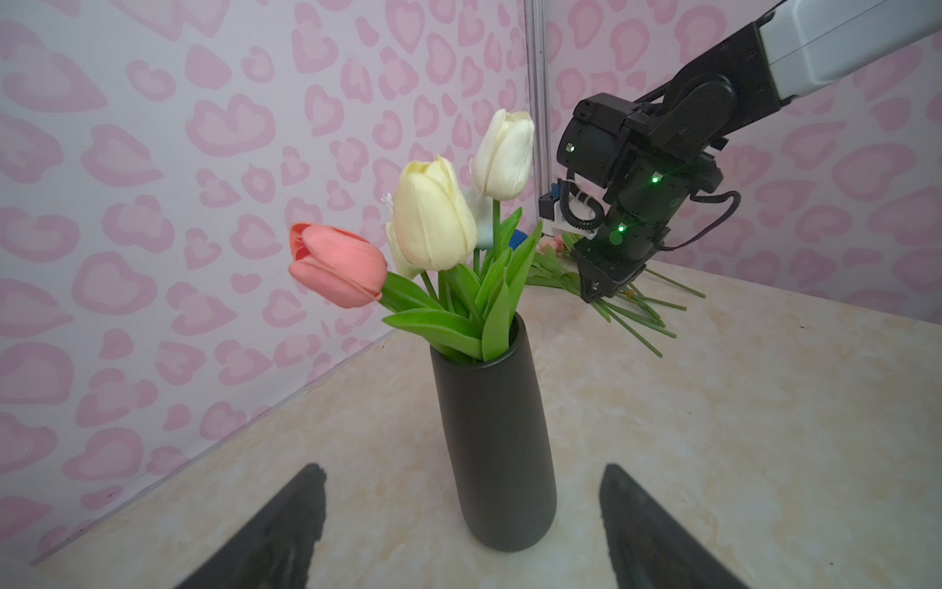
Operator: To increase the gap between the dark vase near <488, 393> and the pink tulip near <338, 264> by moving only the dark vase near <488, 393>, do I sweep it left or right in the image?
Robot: right
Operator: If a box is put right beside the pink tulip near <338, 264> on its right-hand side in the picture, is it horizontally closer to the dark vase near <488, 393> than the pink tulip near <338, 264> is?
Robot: yes
